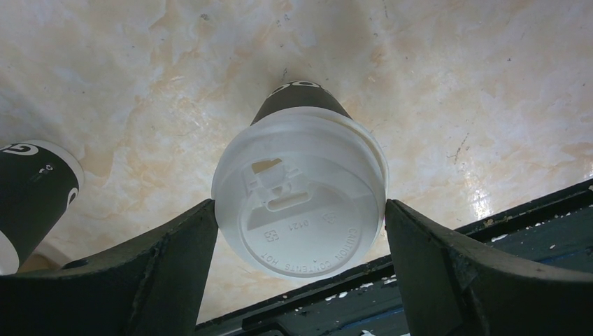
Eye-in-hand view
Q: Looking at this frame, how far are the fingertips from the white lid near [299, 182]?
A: approximately 2.3 centimeters
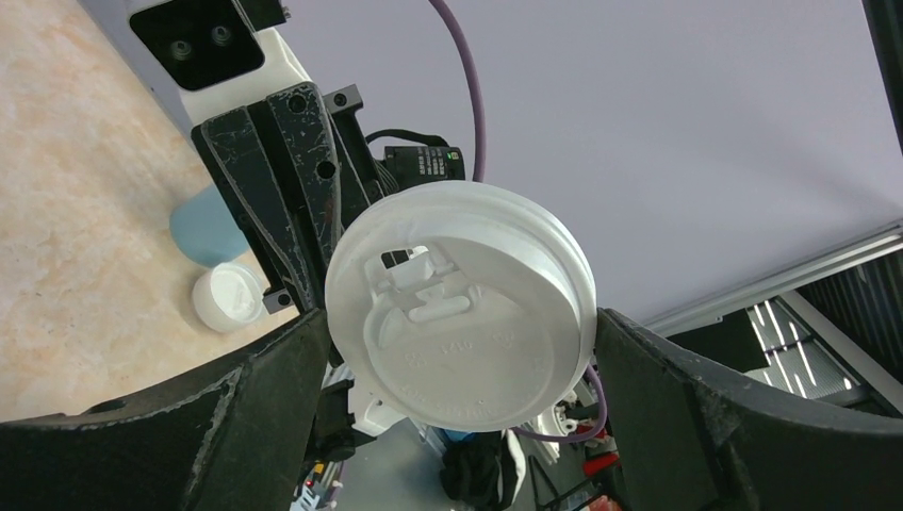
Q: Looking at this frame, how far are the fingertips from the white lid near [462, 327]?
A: approximately 1.3 centimeters
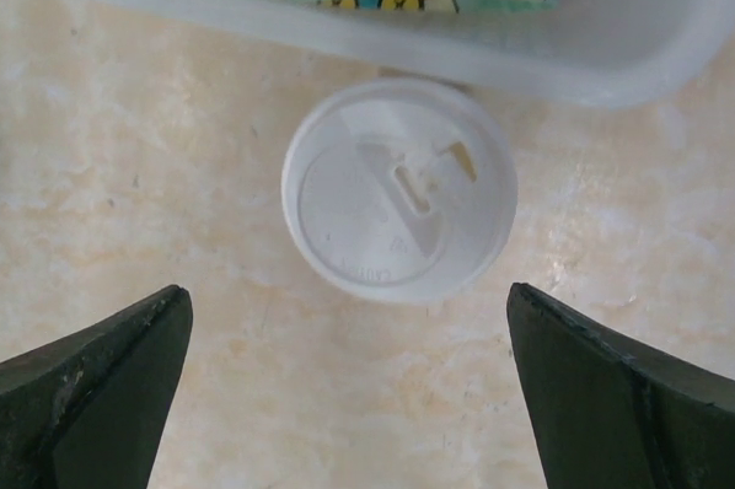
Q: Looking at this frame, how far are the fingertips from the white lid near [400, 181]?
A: approximately 5.7 centimeters
